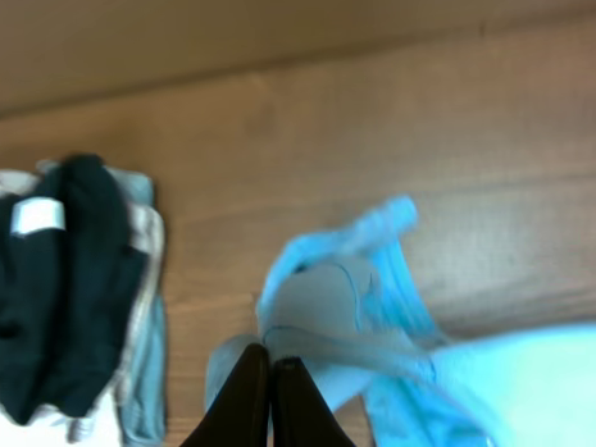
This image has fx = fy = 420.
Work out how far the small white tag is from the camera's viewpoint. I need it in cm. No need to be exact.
34
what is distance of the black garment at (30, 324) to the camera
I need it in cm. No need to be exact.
30
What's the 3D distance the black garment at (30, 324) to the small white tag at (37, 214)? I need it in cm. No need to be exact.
9
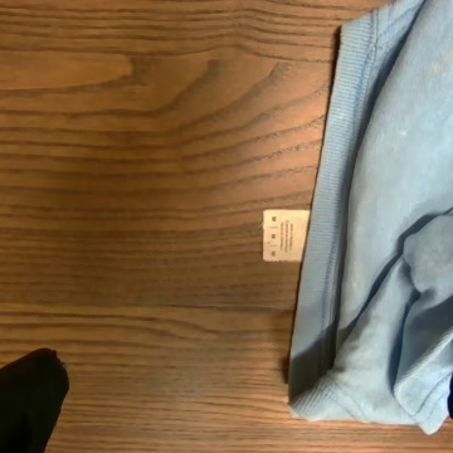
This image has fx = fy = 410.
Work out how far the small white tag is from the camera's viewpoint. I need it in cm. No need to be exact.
20
